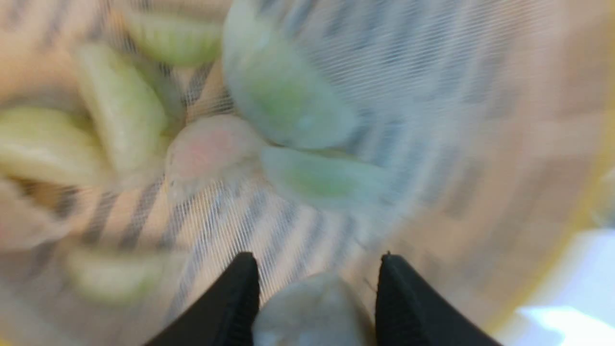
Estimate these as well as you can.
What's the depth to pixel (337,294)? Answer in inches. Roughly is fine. The depth is 4 in.
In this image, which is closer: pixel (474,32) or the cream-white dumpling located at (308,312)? The cream-white dumpling located at (308,312) is in front.
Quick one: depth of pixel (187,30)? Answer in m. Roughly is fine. Approximately 0.15 m.
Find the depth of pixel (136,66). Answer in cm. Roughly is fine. It's about 14 cm away.
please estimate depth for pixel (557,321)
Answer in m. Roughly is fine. About 0.22 m.
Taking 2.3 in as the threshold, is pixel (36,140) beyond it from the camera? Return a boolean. True
